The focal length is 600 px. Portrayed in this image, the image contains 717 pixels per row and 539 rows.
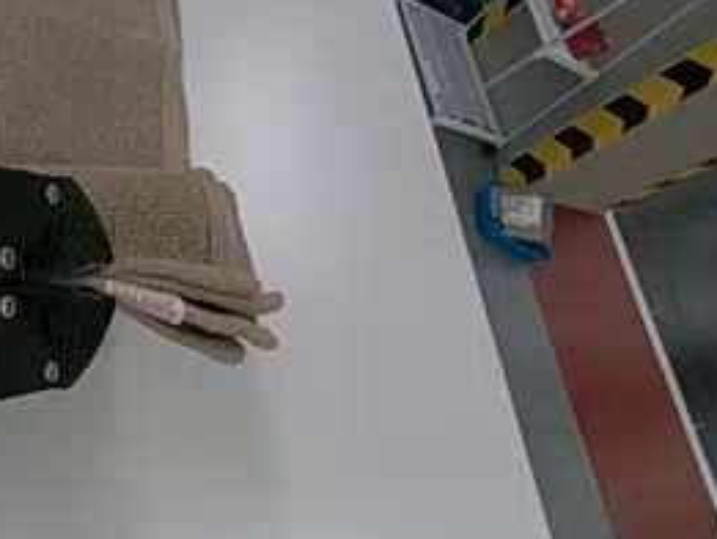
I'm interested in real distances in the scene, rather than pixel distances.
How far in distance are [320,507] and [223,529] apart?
55 millimetres

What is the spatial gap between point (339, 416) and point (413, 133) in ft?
0.832

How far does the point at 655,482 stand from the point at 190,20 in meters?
2.407

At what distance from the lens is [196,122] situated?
0.343m

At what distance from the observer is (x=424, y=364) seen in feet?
1.279

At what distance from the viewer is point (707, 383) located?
297.2 centimetres

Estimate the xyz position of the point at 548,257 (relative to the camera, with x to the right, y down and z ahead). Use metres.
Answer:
(0.667, -0.043, 2.175)

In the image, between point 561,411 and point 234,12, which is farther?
point 561,411

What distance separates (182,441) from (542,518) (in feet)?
0.858

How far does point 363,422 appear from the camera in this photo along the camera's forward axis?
1.109 feet

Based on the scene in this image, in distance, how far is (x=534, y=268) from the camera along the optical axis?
2.254m

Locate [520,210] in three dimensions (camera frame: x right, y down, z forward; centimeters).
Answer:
(55.1, -20.2, 210.2)

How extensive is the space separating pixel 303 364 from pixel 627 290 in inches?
107.75

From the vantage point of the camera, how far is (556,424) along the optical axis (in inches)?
76.80

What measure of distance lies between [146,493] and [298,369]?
104 mm

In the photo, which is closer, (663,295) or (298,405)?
(298,405)

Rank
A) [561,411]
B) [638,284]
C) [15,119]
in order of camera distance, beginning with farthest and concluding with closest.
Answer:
[638,284] → [561,411] → [15,119]

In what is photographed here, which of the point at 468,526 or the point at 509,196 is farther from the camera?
the point at 509,196

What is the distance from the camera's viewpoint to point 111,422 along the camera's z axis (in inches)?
9.72

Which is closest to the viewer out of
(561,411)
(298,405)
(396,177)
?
(298,405)

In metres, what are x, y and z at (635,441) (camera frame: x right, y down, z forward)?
(1.020, 0.637, 2.272)

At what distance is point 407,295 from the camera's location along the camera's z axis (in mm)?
405

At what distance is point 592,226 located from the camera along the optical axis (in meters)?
2.763
